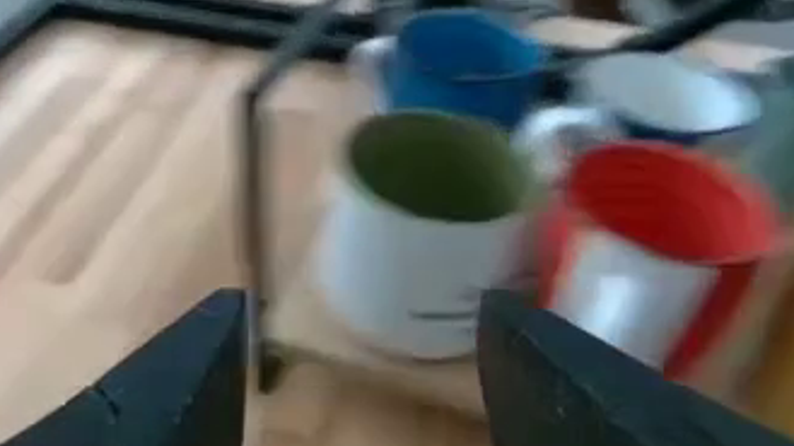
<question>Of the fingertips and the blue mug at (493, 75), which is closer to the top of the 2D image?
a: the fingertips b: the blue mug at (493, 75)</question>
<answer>b: the blue mug at (493, 75)</answer>
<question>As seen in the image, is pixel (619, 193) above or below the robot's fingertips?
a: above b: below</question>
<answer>a: above</answer>
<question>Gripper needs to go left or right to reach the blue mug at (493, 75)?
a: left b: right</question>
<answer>b: right</answer>
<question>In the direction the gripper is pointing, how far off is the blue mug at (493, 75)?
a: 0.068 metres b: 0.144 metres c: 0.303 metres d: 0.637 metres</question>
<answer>c: 0.303 metres</answer>
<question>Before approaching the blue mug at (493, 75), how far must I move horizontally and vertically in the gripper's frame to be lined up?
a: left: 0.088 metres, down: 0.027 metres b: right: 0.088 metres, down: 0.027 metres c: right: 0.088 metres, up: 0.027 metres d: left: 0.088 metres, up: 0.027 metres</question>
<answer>b: right: 0.088 metres, down: 0.027 metres</answer>
